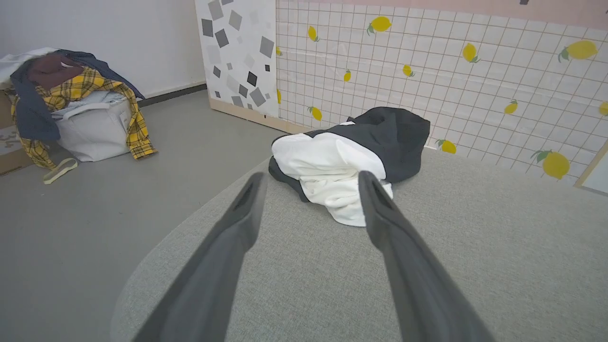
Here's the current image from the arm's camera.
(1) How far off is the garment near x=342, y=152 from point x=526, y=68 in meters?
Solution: My estimate is 0.771 m.
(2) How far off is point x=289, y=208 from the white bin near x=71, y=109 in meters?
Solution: My estimate is 1.038 m.
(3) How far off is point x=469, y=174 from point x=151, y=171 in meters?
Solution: My estimate is 1.101 m.
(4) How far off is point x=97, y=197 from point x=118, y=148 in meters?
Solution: My estimate is 0.286 m.
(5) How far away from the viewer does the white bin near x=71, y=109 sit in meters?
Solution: Approximately 0.843 m.
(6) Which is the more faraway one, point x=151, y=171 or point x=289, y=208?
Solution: Point x=151, y=171 is the more distant one.
